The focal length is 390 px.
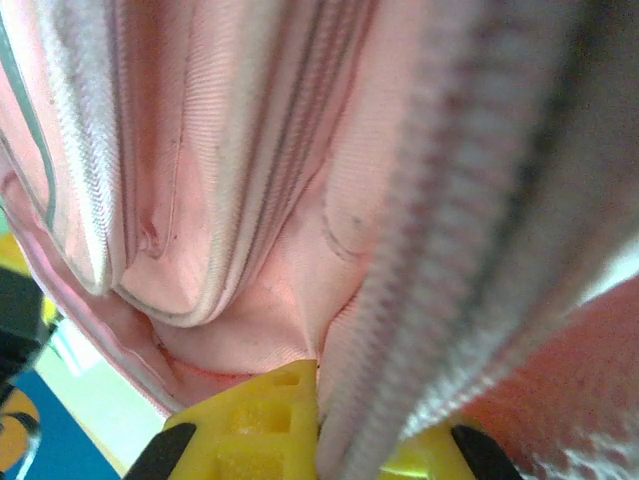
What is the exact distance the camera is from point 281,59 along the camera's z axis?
0.075 metres

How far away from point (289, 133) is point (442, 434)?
0.063 m

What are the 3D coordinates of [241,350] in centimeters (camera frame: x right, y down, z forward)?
(-2.4, 3.6, 12.5)

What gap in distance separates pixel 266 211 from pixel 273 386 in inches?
1.60

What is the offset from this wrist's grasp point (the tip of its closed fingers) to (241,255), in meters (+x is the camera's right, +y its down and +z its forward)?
(-0.022, -0.030, 0.011)

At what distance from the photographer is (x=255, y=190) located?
0.093m

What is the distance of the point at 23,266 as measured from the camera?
21.7 centimetres

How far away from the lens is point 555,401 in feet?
0.209

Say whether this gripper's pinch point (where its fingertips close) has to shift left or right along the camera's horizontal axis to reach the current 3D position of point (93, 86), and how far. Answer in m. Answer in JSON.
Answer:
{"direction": "left", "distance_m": 0.056}

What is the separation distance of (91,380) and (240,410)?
0.808m

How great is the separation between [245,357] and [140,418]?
766 millimetres

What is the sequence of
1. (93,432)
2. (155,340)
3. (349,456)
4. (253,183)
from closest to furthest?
1. (349,456)
2. (253,183)
3. (155,340)
4. (93,432)

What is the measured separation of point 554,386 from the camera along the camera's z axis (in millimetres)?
63

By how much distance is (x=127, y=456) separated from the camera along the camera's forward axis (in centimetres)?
71.9

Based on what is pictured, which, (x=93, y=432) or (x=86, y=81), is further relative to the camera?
(x=93, y=432)

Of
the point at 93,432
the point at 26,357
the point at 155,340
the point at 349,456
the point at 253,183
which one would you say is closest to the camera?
the point at 349,456

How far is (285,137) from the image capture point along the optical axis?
0.085 meters

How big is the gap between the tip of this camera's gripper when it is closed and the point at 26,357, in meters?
0.220

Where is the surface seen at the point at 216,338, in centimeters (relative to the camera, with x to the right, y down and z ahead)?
(-3.4, 3.4, 13.2)

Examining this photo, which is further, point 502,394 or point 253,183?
point 253,183

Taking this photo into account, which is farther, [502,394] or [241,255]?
[241,255]

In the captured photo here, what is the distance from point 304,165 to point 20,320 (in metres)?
0.217

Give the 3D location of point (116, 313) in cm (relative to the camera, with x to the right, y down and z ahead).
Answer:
(-8.0, 3.0, 15.5)

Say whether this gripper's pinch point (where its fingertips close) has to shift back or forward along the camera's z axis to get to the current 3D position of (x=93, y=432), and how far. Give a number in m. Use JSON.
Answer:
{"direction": "forward", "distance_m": 0.611}

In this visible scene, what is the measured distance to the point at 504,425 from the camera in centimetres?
6.7

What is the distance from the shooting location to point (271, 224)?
99 mm

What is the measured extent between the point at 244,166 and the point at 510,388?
0.068m
